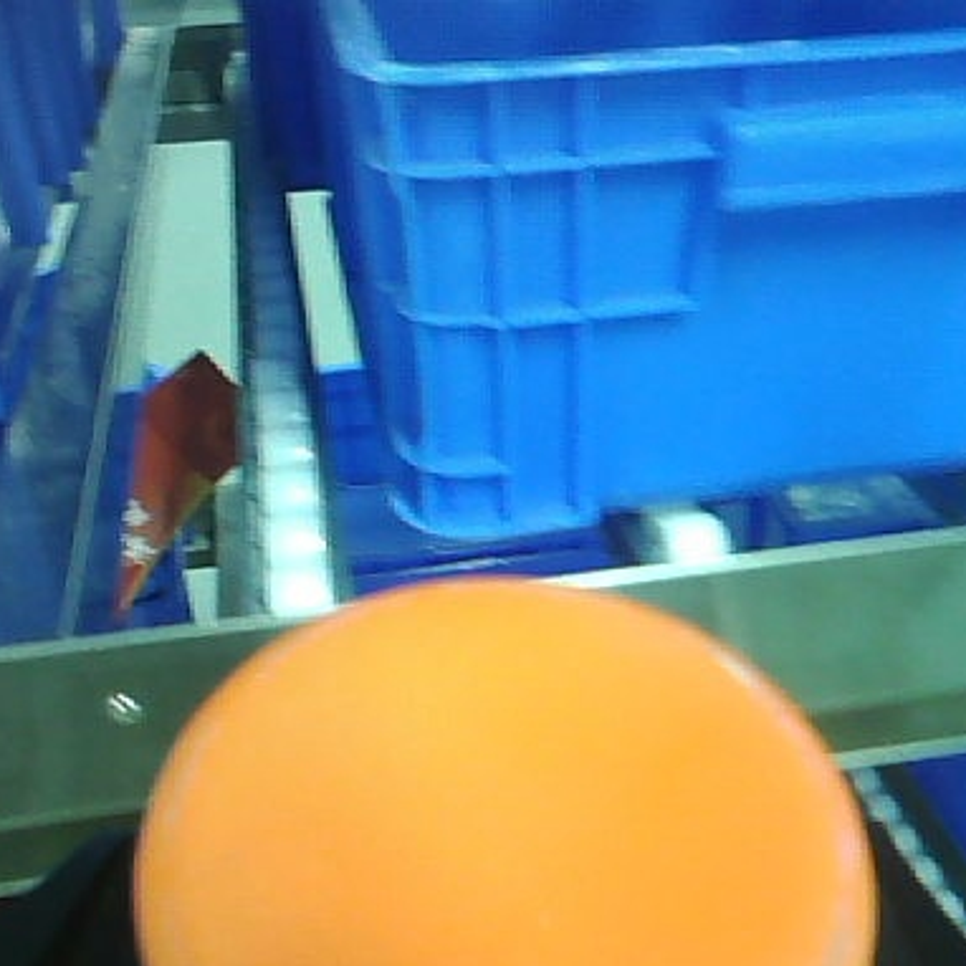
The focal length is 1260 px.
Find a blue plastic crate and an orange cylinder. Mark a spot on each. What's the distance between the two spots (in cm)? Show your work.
Blue plastic crate: pixel (704, 246), depth ≈ 40.6 cm
Orange cylinder: pixel (507, 883), depth ≈ 7.9 cm
Difference in the image plane ≈ 14.1 cm
Depth difference = 40.6 - 7.9 = 32.7 cm
Distance = √(difference in the image plane² + depth difference²) = √(14.1² + 32.7²) = 35.6 cm
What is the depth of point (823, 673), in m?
0.448
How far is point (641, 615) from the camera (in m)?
0.098
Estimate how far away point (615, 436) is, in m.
0.448
